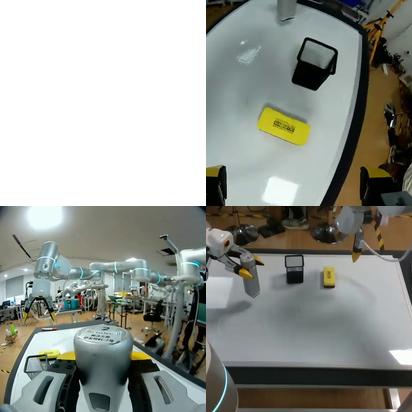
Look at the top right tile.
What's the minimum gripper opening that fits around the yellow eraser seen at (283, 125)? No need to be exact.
5 cm.

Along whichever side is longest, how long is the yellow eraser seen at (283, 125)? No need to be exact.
11 cm.

